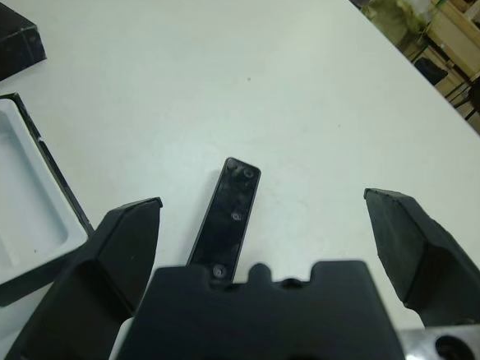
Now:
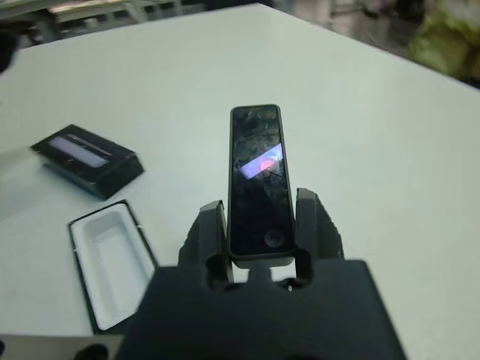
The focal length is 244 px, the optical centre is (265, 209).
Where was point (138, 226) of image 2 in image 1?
[39, 139]
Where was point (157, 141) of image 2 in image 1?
[67, 18]
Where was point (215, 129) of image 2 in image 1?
[157, 25]
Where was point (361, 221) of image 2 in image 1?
[318, 180]
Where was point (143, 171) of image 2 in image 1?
[43, 58]
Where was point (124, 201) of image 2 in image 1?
[12, 97]
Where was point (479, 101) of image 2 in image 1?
[420, 86]
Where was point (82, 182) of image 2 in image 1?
out of view
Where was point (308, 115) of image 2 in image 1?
[274, 46]
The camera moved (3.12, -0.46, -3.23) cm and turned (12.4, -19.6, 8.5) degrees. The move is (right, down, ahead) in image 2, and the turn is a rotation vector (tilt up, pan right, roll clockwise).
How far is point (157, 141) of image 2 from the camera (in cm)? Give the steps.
Same point in image 1: (67, 18)
Lens distortion: too large to triangulate
Estimated depth: about 30.8 cm
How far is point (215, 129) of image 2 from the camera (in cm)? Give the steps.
Same point in image 1: (157, 25)
Lens distortion: small
With the camera's turn undone = (157, 25) rotated by (-12.4, 19.6, -8.5) degrees = (236, 117)
Disparity in x = 236 - 215 = 21 px
Pixels from centre = 236 - 265 = -29 px
Depth = (focal length * move right - pixels from centre * move ahead) / disparity = (244 * 3.12 - (-29) * (-3.23)) / 21 = (761.28 - 93.67) / 21 = 667.61 / 21 = 31.8 cm
